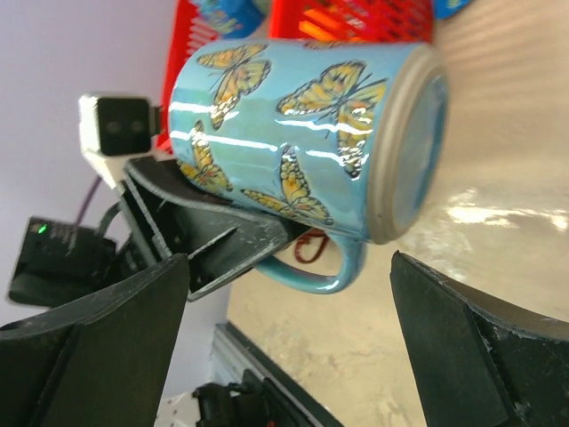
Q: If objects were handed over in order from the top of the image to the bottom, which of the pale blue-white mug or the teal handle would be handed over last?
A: The teal handle
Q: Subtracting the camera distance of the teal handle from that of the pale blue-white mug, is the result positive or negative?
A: Negative
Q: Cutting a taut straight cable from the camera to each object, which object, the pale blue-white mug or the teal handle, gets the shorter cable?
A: The pale blue-white mug
